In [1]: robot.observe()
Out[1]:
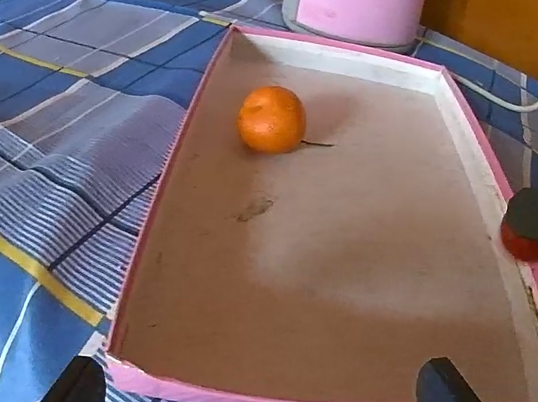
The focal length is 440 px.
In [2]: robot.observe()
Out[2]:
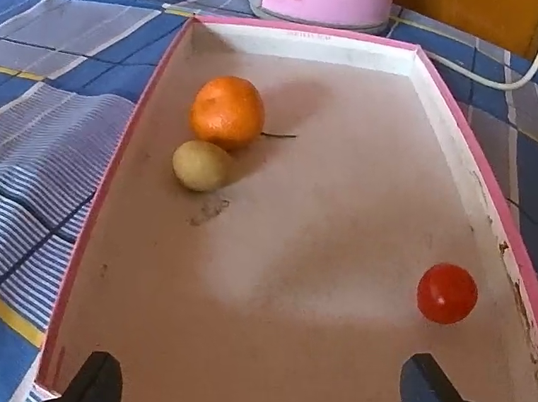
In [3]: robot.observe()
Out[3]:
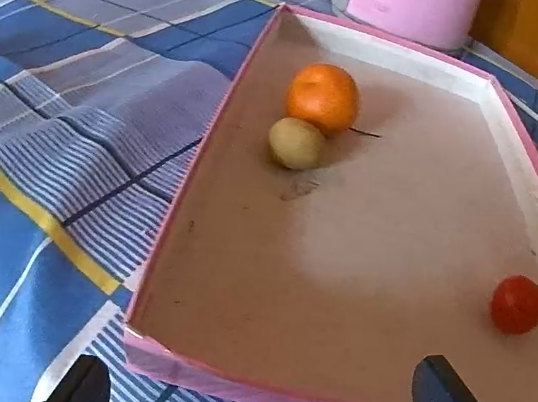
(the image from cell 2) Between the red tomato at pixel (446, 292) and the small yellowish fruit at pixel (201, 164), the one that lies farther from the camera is the small yellowish fruit.
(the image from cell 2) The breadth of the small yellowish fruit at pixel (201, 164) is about 29 mm.
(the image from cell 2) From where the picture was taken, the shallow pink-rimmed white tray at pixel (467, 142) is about 231 mm away.
